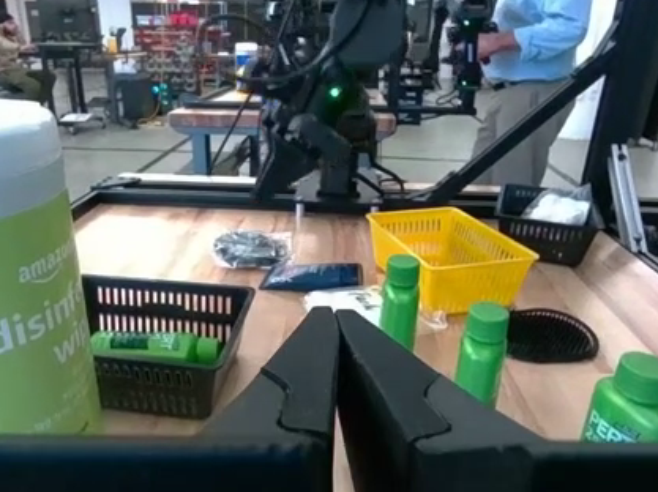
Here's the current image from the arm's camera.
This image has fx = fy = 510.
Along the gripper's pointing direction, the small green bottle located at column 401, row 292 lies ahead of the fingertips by 0.242m.
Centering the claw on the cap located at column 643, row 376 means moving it 0.161m to the right and 0.086m down.
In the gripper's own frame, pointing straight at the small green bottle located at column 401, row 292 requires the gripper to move down.
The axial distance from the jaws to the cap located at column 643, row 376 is 0.116m.
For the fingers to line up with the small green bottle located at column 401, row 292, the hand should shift 0.069m to the right.
